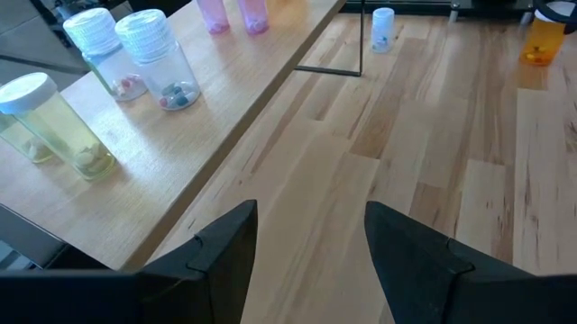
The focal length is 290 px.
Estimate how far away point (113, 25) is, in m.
0.201
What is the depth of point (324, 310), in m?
0.242
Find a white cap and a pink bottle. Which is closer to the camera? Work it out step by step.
White cap: pixel (29, 90), depth ≈ 14.0 cm
Pink bottle: pixel (253, 22), depth ≈ 27.1 cm
Comparison: 14.0 < 27.1
Closer: white cap
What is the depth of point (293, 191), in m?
0.329
